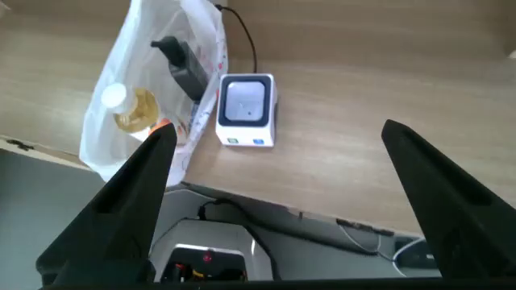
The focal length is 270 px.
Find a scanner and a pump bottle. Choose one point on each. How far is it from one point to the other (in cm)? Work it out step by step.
Scanner: pixel (245, 109), depth ≈ 43.6 cm
Pump bottle: pixel (185, 65), depth ≈ 43.8 cm
Gap across the image ≈ 12.4 cm
Depth gap = 43.8 − 43.6 = 0.2 cm
Distance = √(gap across the image² + depth gap²) = √(12.4² + 0.2²) = 12.4 cm
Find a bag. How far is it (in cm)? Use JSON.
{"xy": [132, 48], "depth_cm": 42.5}
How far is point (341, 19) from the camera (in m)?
0.54
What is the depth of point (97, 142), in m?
0.39
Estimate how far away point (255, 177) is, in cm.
45.9
